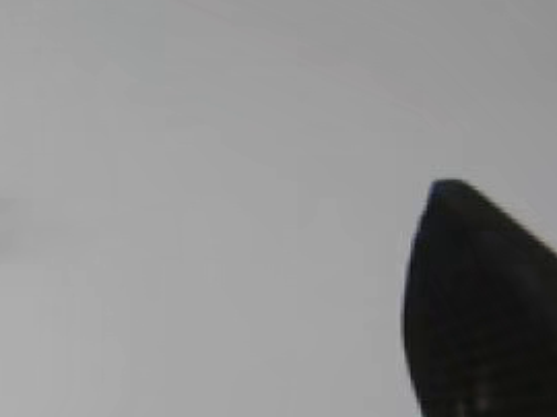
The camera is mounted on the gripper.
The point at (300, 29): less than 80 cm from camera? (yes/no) yes
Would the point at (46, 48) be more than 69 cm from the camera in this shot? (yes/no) no
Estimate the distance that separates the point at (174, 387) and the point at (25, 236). around 7.5 cm
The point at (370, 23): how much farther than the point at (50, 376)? around 8.3 cm
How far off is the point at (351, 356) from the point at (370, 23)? around 14.2 cm
